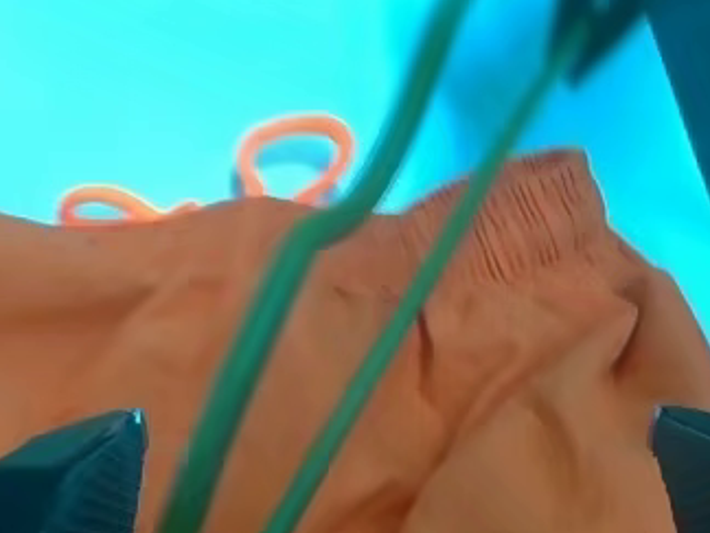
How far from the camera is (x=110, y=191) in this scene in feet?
0.838

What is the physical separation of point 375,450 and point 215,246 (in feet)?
0.235

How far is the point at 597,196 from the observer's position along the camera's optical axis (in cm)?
22.8

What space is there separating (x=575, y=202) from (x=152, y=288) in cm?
10.9

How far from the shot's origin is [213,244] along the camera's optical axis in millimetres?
221

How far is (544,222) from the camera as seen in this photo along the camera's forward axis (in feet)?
0.741

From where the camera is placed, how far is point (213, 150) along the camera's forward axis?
281 mm

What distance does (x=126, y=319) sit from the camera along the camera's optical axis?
19.9 cm

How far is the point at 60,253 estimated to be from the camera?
0.696 ft

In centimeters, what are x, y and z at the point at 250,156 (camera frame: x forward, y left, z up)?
(27.2, 3.3, 3.3)

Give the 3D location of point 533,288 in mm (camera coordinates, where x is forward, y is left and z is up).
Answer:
(219, -44, -6)

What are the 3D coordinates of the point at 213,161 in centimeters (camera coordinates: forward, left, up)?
(27.6, 4.5, 3.2)

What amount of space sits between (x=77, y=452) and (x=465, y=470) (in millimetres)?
98

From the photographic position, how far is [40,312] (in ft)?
0.643

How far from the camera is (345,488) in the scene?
0.169m
